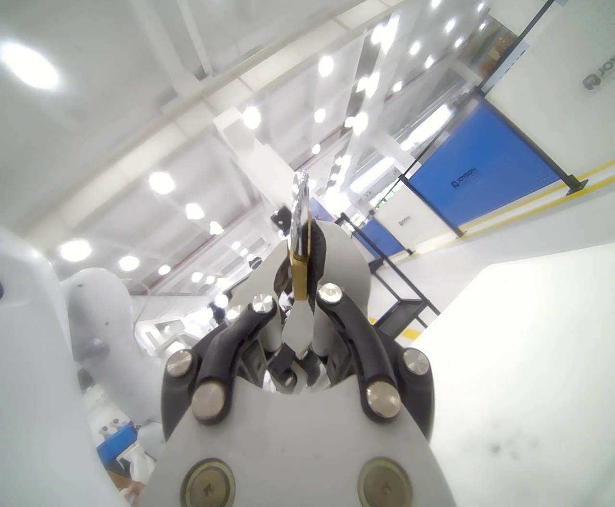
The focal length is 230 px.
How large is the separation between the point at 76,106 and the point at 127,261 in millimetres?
3054

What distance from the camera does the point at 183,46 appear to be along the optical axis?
262.8 cm

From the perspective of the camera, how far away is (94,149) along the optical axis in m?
2.82

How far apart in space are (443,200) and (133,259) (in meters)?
5.52

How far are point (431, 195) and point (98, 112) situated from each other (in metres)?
4.11

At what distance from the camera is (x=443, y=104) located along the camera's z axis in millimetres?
5906

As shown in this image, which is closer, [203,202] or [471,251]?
[471,251]

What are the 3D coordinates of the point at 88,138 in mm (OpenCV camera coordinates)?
(-2613, -1250, 2676)

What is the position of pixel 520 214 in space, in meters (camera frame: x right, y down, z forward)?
(2.027, -0.239, 2.023)

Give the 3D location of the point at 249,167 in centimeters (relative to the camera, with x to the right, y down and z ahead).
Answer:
(-73.2, -102.2, 320.1)

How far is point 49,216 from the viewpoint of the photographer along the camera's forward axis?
107.03 inches

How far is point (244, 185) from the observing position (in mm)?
5135

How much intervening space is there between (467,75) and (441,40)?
1259mm

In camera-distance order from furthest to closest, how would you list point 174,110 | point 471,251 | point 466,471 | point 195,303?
point 195,303 > point 174,110 > point 471,251 > point 466,471

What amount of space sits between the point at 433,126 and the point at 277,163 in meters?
5.03

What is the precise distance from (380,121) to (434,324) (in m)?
6.50

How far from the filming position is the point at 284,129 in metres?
4.51

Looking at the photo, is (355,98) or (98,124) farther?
(355,98)

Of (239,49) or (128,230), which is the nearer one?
(239,49)

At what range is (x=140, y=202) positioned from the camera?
12.209 ft

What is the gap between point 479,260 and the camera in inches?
80.27

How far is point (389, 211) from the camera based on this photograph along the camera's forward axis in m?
3.70

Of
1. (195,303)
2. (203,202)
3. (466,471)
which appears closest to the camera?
(466,471)
